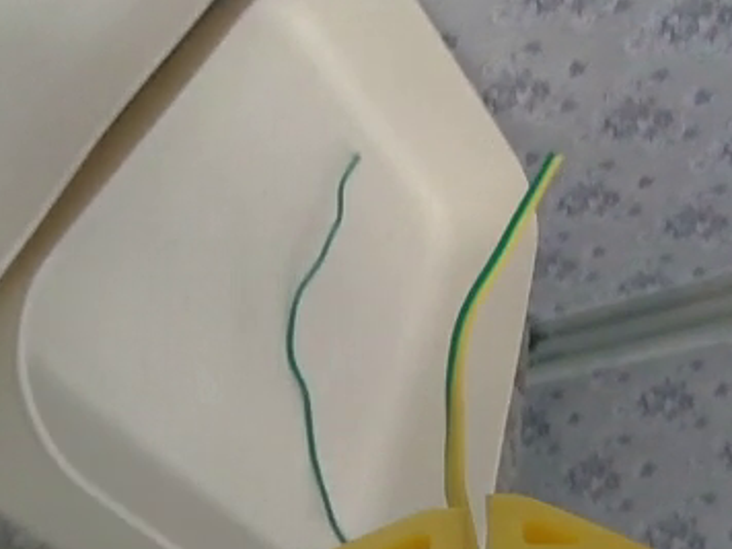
Okay, point <358, 184> versus point <375, 496>: which one's closer to the camera?
Point <375, 496>.
Point <375, 105> vs point <243, 401>, which is nearer the lens?
Point <243, 401>.
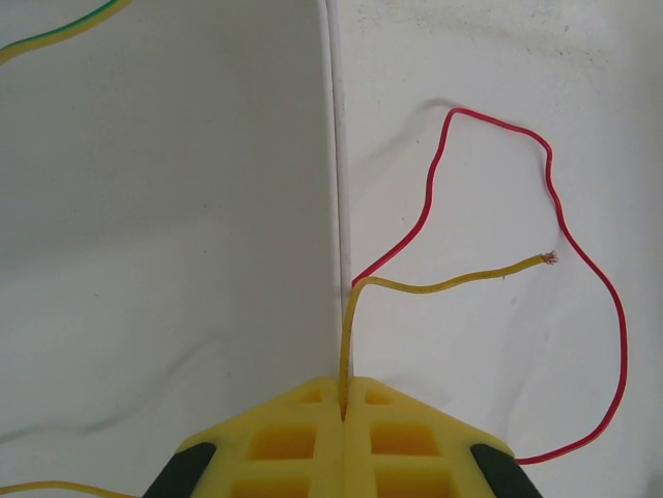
Okay, point <175, 40> versus point <28, 466>: which one's closer to the camera?
Point <28, 466>.
Point <472, 57> vs point <27, 143>, which is nearer the lens?
Point <27, 143>.
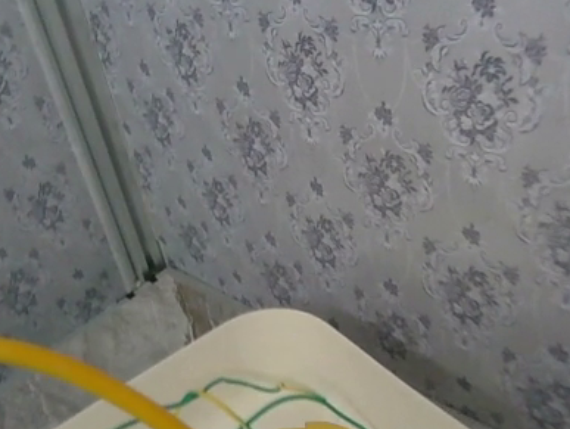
Okay, point <220, 28> versus point <178, 251>: which one's closer to the camera?
Point <220, 28>.
Point <81, 154> vs point <351, 177>, which is nearer the lens?
Point <351, 177>.
